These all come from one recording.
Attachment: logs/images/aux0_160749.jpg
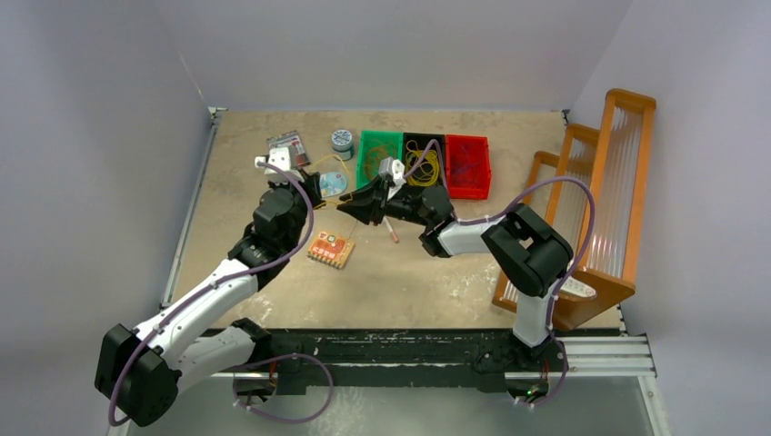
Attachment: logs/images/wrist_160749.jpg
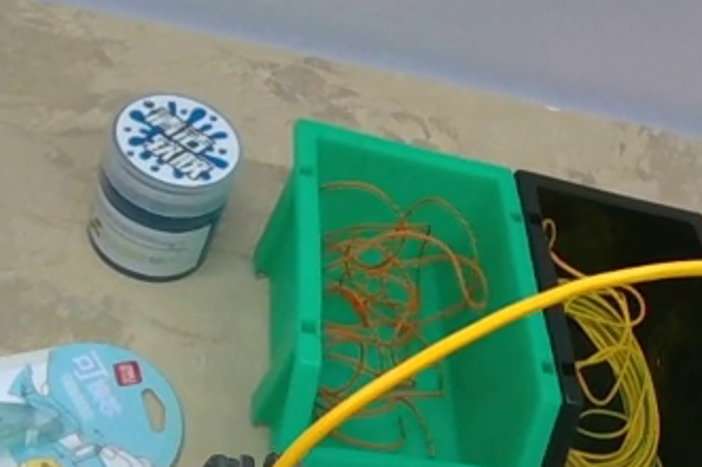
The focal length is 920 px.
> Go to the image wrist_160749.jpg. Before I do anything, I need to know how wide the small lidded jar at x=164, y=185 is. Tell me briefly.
Maybe 6.2 cm.
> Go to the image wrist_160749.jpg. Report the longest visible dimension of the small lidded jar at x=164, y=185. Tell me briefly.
9.1 cm.
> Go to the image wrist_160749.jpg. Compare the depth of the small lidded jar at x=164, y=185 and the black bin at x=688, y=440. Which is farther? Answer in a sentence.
That's the black bin.
